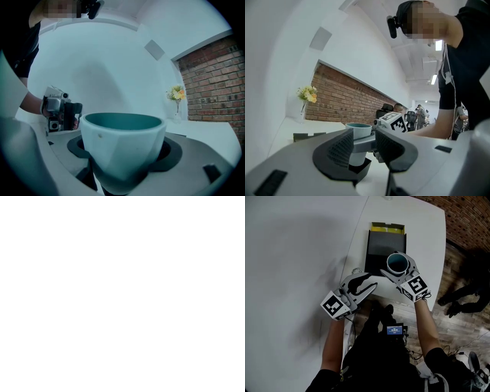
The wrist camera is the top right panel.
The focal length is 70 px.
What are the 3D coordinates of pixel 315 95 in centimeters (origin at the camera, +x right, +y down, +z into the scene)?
(-41.4, -2.0, 47.9)

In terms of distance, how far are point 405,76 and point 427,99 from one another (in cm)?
208.7

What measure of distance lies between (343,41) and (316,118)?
1.08 m

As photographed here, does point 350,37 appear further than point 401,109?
No

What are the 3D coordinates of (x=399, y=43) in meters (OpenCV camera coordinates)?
(0.973, -1.632, 1.671)

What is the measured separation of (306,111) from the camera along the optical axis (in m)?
0.64

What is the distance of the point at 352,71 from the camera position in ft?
3.12

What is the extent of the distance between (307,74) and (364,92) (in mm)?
991

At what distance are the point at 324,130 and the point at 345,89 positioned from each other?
663 mm

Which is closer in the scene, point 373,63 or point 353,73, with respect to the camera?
point 353,73

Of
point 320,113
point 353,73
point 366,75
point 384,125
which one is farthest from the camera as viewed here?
point 366,75

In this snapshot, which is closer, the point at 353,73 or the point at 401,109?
the point at 353,73

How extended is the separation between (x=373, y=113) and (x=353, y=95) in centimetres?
70.2

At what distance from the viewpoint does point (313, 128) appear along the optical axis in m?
0.44

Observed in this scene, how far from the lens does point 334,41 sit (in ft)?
2.22

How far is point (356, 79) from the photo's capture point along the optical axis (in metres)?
1.07

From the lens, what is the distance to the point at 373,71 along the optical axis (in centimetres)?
129.5

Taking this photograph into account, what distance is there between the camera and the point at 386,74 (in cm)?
169.0

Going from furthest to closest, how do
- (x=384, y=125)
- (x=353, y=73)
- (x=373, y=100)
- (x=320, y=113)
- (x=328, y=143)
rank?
1. (x=373, y=100)
2. (x=353, y=73)
3. (x=320, y=113)
4. (x=384, y=125)
5. (x=328, y=143)

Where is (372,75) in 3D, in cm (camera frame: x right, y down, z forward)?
(9.8, -42.4, 129.3)

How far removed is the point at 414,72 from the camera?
296.8cm

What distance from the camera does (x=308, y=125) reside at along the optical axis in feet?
1.46

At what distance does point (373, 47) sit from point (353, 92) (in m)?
1.04
